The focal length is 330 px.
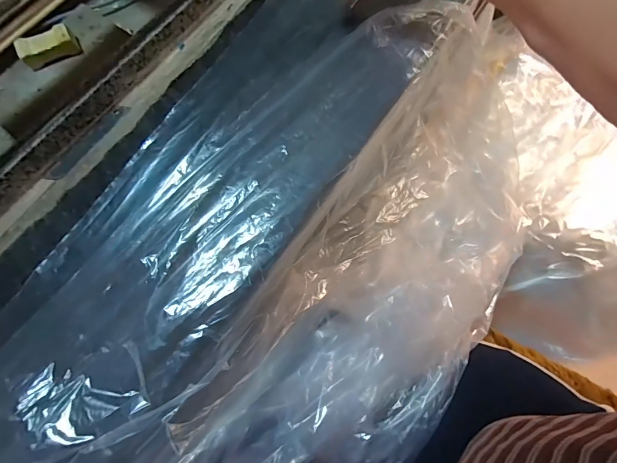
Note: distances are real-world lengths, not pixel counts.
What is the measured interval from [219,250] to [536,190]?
24.78 inches

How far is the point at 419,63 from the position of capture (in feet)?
1.115

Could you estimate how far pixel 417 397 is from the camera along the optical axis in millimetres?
360

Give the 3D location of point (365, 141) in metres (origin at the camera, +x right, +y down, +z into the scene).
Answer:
(0.056, -0.089, 0.323)

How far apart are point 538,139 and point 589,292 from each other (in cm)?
32.9

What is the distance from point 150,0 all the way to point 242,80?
0.526 ft

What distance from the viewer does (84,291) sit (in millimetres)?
285

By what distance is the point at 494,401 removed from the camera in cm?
41.0

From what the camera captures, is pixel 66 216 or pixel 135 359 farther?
pixel 66 216

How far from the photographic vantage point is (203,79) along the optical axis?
1.107ft

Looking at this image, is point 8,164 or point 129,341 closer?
point 129,341

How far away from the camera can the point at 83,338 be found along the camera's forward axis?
0.893 feet

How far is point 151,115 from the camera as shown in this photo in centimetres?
33.1

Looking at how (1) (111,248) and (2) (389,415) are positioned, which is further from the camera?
(2) (389,415)

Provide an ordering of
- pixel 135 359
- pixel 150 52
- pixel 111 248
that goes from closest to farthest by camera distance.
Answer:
pixel 135 359, pixel 111 248, pixel 150 52

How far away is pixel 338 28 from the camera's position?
353 millimetres

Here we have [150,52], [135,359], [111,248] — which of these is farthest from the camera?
[150,52]

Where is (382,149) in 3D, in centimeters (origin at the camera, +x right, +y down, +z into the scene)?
(9.6, -10.7, 42.5)

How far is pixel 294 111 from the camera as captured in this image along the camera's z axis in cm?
33.0

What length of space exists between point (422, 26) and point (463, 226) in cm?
37.2

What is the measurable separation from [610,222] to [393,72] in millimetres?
621

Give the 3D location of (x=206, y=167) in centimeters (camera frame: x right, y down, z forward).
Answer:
(-9.5, -6.0, 31.1)

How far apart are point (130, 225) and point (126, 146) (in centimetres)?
8.3
